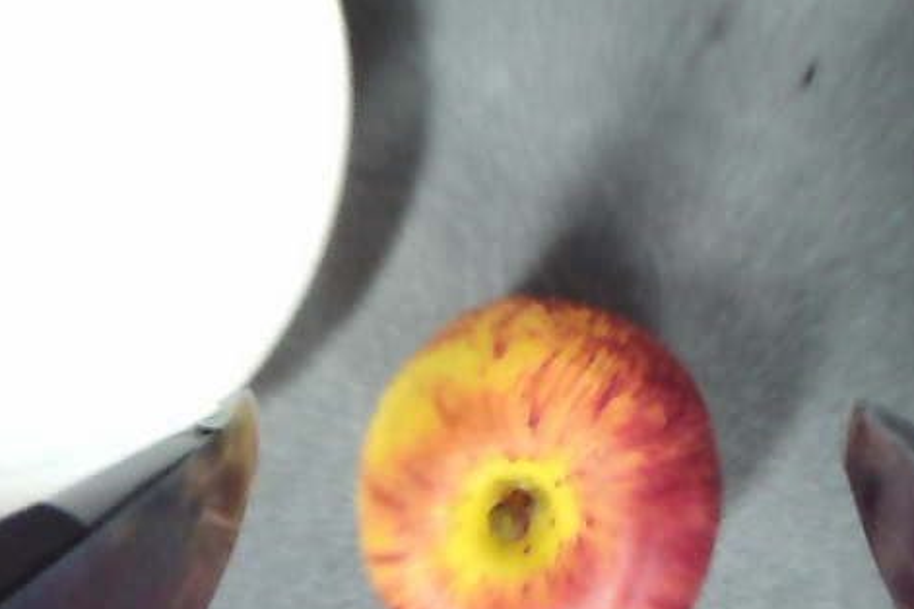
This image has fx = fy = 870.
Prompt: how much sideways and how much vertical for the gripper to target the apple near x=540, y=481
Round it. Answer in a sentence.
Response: The in-plane displacement between the gripper axis and the apple near x=540, y=481 amounts to 0.00 m to the left and 0.02 m down.

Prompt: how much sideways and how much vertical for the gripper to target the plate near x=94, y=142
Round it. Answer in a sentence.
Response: The in-plane displacement between the gripper axis and the plate near x=94, y=142 amounts to 0.11 m to the left and 0.02 m up.

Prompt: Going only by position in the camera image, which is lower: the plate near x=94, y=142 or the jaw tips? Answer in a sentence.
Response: In the camera image, the jaw tips appear lower than the plate near x=94, y=142.

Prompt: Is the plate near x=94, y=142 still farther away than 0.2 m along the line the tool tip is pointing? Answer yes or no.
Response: No

